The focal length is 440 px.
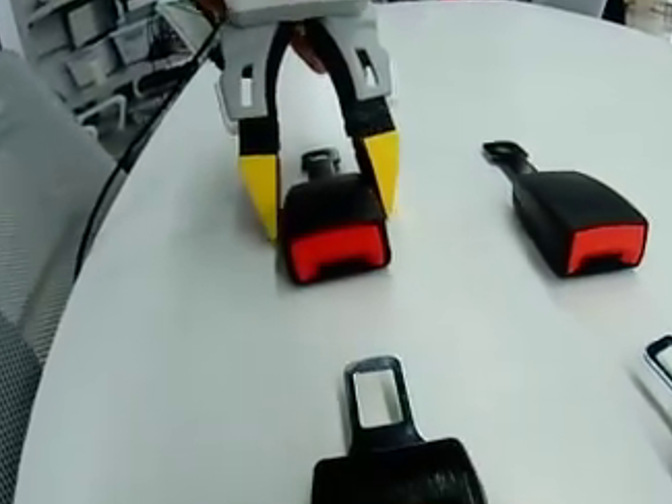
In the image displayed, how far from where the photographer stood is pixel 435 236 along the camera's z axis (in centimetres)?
24.4

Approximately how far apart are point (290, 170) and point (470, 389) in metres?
0.240

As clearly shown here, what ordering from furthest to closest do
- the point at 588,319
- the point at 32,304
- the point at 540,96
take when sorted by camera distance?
the point at 540,96 > the point at 32,304 > the point at 588,319

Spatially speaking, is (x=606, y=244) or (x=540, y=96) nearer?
(x=606, y=244)

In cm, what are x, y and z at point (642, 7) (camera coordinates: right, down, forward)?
(361.6, -333.7, 385.7)

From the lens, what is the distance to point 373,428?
0.144m

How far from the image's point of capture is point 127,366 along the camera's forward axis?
0.658ft

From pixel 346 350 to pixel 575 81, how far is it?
514mm

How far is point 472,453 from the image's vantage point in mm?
136

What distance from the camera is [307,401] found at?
6.58 inches

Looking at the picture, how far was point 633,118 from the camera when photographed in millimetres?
382

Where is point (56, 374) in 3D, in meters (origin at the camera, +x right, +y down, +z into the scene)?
(-0.161, 0.061, 0.206)

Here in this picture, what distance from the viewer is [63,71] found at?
1965 millimetres

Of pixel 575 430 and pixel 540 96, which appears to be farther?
pixel 540 96

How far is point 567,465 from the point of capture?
0.406 ft

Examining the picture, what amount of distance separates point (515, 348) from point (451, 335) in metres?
0.029

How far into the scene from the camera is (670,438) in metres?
0.120

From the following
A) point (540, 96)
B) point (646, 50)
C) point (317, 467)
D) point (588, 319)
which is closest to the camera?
point (317, 467)

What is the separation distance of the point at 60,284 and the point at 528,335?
0.346 m

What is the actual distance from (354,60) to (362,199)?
0.282ft

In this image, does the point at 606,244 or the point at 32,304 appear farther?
the point at 32,304

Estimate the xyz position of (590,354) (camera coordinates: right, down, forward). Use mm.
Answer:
(108, 40, 161)

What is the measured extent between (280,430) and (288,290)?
0.083 m
